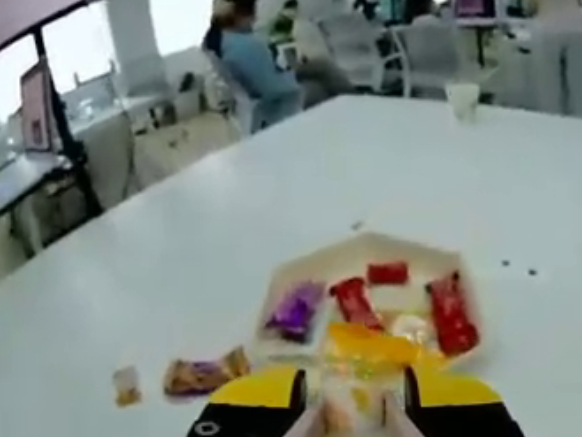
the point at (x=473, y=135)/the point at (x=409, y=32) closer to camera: The point at (x=473, y=135)
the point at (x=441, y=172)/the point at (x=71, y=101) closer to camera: The point at (x=441, y=172)
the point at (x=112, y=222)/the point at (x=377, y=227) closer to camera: The point at (x=377, y=227)
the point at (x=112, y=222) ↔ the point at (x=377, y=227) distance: 51.1 cm
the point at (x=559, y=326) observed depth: 23.7 cm
